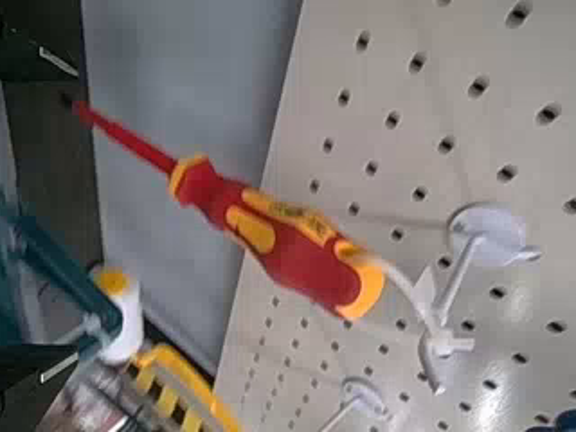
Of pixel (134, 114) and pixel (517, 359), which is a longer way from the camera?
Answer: pixel (134, 114)
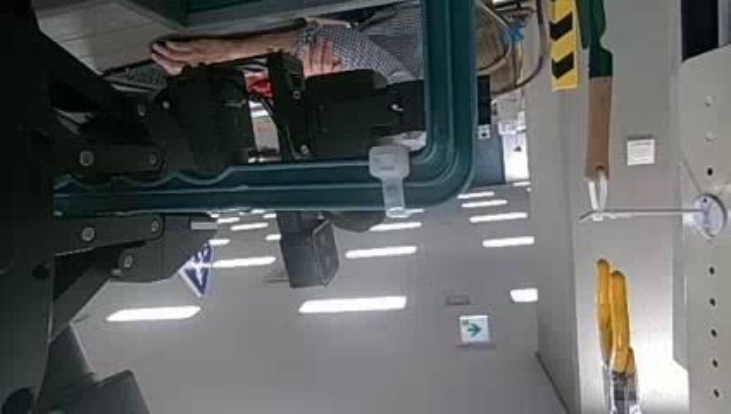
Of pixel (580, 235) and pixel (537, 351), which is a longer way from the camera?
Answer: pixel (537, 351)
